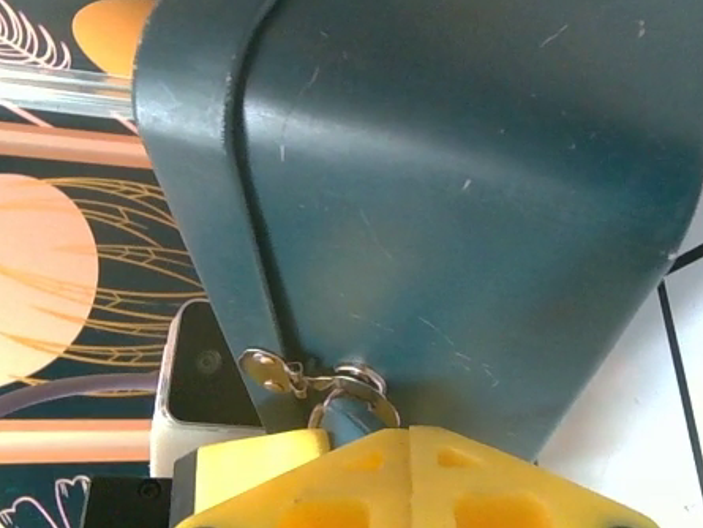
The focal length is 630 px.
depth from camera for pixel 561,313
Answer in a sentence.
It's roughly 88mm from the lens.
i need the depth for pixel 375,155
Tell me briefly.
Somewhere near 74mm.
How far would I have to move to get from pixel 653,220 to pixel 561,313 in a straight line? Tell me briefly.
Roughly 21mm.
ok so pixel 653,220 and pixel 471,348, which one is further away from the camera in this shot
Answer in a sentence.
I think pixel 471,348.
